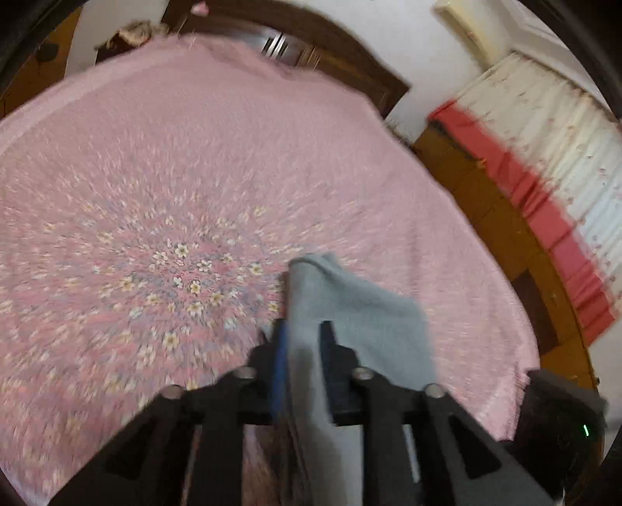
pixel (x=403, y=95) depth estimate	1.564 m.
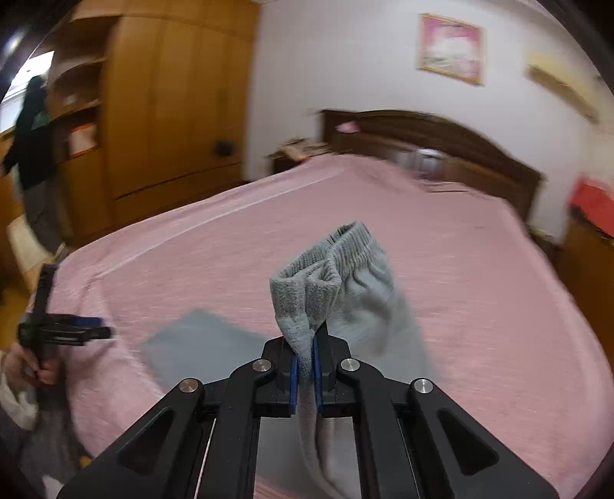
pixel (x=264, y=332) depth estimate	0.308 m.
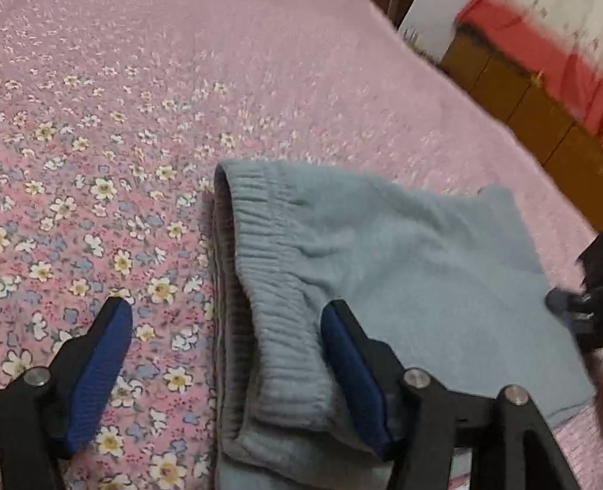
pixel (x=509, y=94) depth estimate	1.744 m.
